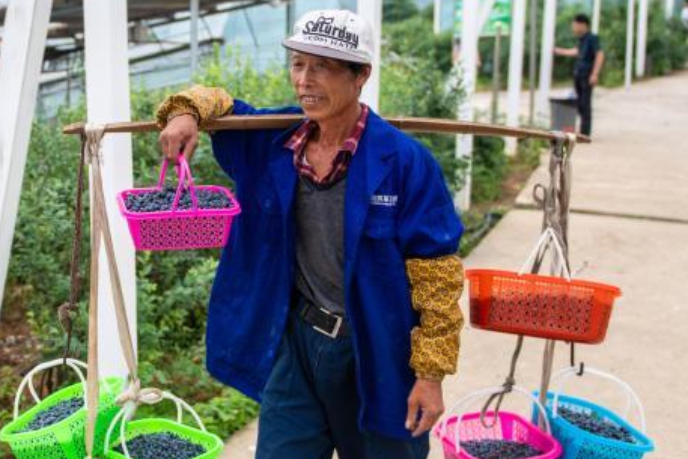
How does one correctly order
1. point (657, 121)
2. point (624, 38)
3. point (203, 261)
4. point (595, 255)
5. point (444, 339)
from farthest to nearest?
point (624, 38) → point (657, 121) → point (595, 255) → point (203, 261) → point (444, 339)

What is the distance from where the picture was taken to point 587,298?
2579mm

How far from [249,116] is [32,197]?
272 centimetres

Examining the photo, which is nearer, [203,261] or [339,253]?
[339,253]

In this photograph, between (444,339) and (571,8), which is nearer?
(444,339)

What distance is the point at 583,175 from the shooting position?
11.5 metres

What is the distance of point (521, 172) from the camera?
11765mm

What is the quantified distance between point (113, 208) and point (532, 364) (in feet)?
9.00

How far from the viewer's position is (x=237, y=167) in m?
2.54

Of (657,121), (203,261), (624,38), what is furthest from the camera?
(624,38)

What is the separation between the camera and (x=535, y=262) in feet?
9.16

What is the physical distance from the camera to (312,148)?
2.47 m

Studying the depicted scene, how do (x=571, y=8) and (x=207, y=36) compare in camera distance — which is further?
(x=571, y=8)

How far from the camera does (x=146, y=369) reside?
432cm

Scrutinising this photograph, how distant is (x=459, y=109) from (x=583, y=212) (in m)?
1.86

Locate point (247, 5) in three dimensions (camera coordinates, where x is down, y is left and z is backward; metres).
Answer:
(-3.91, 1.70, -15.16)

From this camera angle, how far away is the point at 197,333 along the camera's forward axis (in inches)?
209

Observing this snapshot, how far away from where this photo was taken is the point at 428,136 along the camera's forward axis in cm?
964

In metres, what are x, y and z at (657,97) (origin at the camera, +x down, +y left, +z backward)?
(-3.04, -6.98, -21.59)

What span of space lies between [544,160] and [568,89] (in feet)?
36.6

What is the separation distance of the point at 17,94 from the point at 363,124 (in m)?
1.93

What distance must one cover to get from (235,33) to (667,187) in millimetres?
11922

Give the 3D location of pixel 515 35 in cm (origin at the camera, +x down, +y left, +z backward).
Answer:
(-243, -208, -1149)
